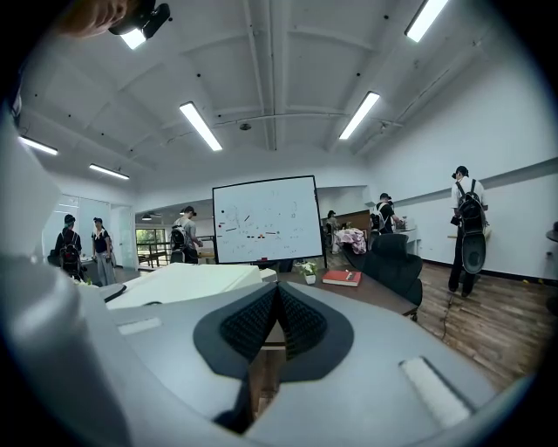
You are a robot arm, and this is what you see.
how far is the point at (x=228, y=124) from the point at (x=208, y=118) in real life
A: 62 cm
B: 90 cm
B: 90 cm
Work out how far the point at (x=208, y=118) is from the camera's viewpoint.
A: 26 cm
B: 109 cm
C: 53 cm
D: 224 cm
D: 224 cm
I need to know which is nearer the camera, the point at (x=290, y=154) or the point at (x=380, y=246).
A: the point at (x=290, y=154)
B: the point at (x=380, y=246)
B: the point at (x=380, y=246)
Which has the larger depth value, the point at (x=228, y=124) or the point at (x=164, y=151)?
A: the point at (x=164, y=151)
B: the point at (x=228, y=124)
A: the point at (x=164, y=151)
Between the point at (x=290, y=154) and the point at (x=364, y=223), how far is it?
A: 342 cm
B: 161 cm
A: 342 cm
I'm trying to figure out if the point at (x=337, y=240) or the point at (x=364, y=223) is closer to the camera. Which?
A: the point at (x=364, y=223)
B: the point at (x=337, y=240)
B: the point at (x=337, y=240)
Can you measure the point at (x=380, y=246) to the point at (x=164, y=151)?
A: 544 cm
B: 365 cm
A: 544 cm
